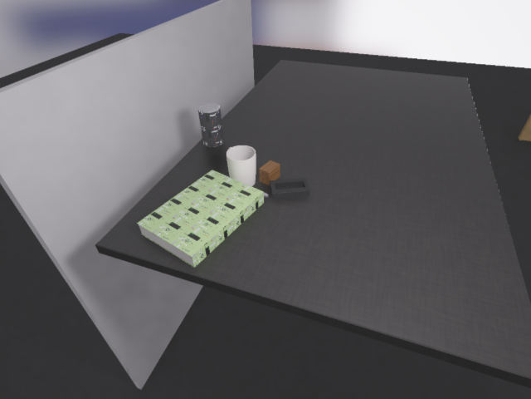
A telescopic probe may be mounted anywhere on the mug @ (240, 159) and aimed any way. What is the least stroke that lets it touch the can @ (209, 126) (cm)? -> Roughly 13 cm
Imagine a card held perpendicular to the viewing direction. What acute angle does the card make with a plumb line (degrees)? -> Roughly 40°
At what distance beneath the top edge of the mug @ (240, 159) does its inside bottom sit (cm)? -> Roughly 9 cm
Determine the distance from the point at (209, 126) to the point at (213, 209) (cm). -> Roughly 33 cm
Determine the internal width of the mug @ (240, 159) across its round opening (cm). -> Roughly 7 cm
